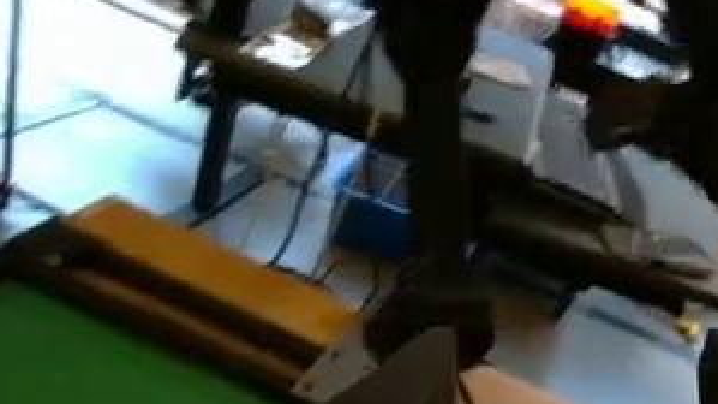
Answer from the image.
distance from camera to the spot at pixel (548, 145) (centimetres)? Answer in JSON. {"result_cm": 112}
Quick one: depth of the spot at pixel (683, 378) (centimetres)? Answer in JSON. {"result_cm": 240}
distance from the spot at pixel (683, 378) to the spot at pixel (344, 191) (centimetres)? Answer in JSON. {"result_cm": 128}
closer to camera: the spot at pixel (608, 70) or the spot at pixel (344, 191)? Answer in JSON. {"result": "spot at pixel (608, 70)"}
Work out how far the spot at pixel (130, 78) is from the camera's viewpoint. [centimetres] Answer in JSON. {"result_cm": 336}
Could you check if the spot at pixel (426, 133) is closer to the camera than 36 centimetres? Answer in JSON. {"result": false}
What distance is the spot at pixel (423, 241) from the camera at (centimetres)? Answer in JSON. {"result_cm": 62}
